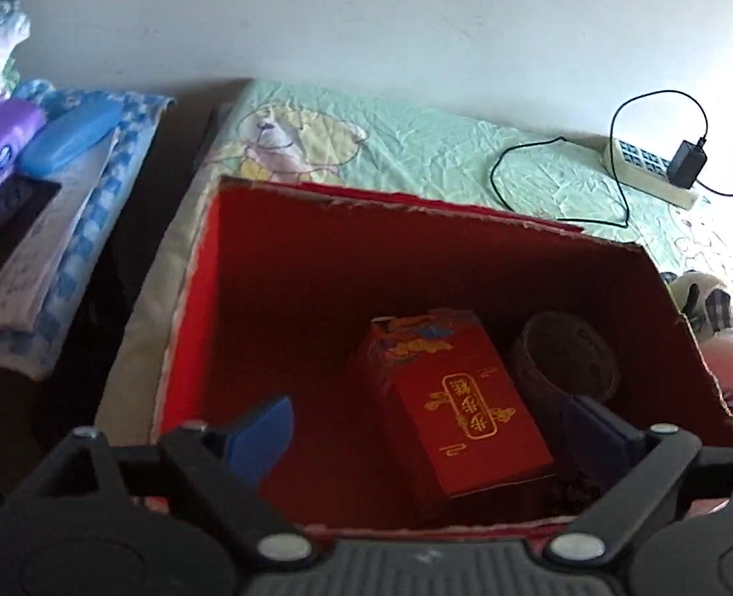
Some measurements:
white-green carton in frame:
NO
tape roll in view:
YES
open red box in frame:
YES
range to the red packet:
30 cm
